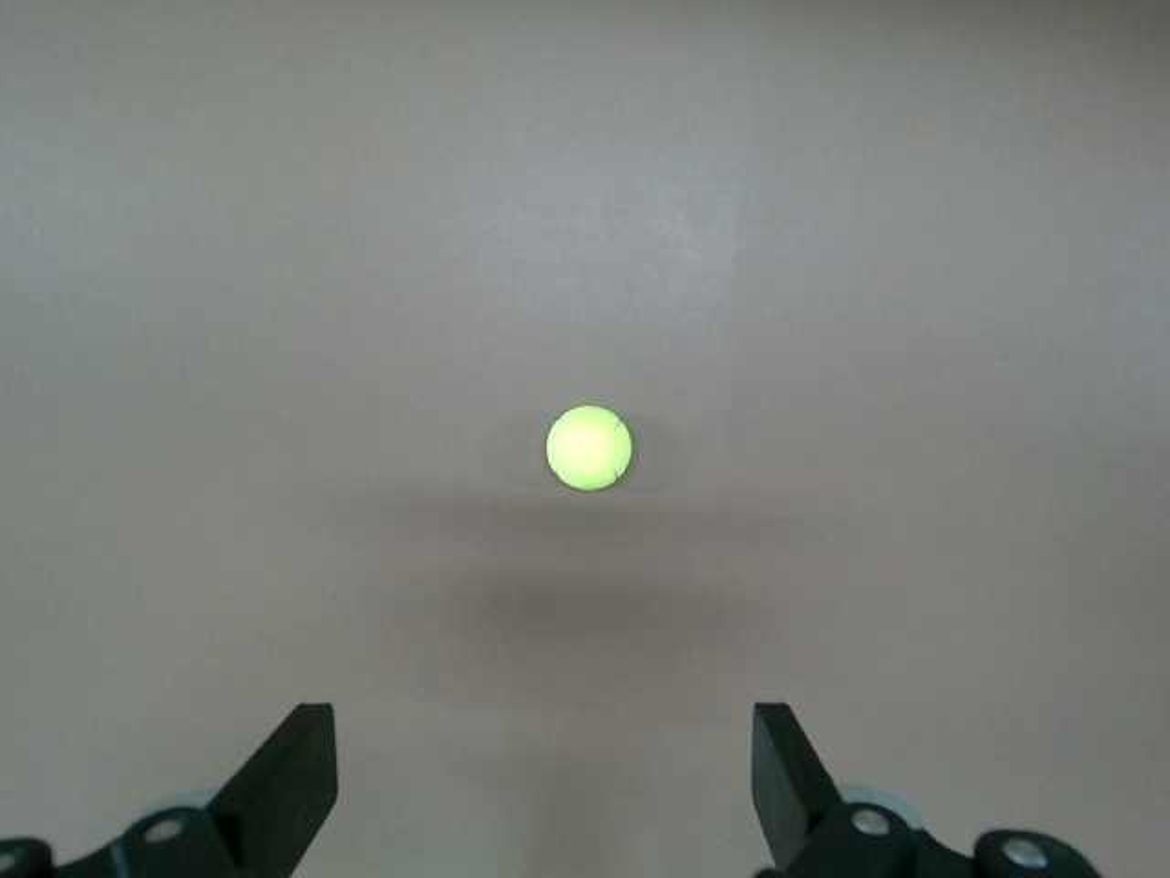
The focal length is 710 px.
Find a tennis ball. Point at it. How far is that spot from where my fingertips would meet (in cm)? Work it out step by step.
Where the fingertips would meet: at (546, 715), depth ≈ 16.4 cm
Tennis ball: at (591, 447), depth ≈ 53.7 cm
Forward = object depth - fingertip depth = 53.7 - 16.4 = 37.3 cm
Right of the fingertips ≈ 1.1 cm
Down from the fingertips ≈ -6.2 cm
Distance = √(forward² + right² + down²) = √(37.3² + 1.1² + (-6.2)²) = 37.8 cm
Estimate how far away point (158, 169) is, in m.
0.569
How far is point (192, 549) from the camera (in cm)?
61.4
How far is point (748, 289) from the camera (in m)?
0.567
